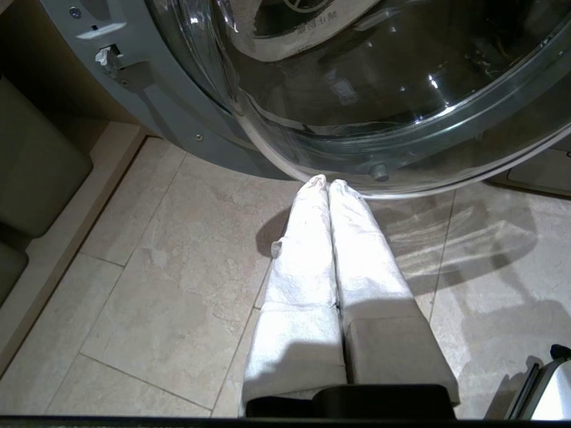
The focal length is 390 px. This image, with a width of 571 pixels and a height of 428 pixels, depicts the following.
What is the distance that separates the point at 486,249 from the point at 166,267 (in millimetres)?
671

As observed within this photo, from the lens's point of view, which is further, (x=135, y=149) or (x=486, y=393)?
(x=135, y=149)

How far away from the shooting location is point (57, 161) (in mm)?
915

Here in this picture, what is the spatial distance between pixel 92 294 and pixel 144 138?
0.424 meters

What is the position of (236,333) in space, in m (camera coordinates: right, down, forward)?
(-0.102, 0.240, 0.782)

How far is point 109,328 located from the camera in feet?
2.761

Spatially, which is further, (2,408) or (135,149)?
(135,149)

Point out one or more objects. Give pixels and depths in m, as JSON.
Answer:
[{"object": "floor", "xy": [178, 285], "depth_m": 0.853}]

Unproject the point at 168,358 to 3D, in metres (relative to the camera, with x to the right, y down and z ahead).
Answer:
(-0.241, 0.293, 0.788)

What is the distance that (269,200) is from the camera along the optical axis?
2.958 feet

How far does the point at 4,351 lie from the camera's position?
84.5 centimetres

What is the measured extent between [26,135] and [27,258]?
290mm

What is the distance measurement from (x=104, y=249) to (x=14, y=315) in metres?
0.231

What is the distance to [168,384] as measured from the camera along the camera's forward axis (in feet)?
2.512

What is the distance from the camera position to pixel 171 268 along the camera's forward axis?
87.5cm

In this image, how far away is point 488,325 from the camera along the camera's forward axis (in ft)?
2.259

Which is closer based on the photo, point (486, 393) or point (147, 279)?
point (486, 393)

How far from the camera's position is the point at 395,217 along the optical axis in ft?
2.676
